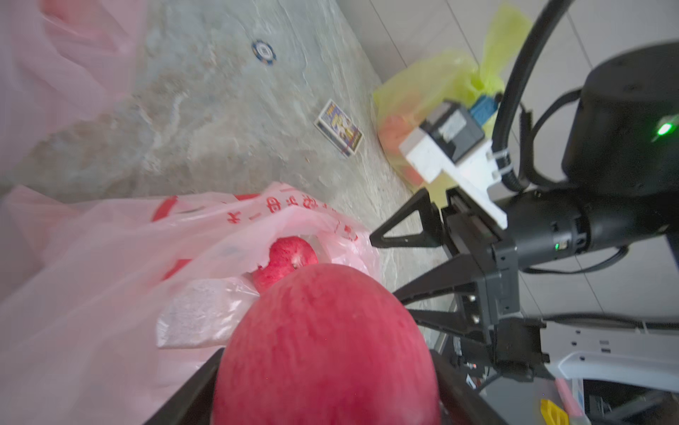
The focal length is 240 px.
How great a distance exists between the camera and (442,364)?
0.081 m

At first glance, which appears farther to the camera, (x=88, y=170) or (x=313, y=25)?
(x=313, y=25)

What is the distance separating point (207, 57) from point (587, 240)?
44.9cm

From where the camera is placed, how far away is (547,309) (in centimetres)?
70.7

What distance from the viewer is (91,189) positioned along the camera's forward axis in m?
0.222

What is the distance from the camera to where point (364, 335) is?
0.226ft

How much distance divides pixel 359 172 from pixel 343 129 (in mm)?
79

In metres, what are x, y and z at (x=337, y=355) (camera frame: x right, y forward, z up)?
(0.002, 0.064, -0.034)

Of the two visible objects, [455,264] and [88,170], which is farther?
[88,170]

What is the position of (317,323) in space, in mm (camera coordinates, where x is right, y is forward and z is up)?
(-4, 70, -28)

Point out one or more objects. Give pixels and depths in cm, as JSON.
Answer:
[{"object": "red apple", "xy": [326, 350], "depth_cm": 6.5}]

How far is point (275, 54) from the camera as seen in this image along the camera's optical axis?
0.398 m

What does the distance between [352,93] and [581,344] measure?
1.775 feet

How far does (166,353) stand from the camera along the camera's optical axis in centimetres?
22.3

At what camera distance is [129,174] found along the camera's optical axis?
0.241 metres

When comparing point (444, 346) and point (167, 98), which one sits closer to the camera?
point (167, 98)

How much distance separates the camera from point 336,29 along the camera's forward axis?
0.521 m

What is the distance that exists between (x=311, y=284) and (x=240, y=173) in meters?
0.265
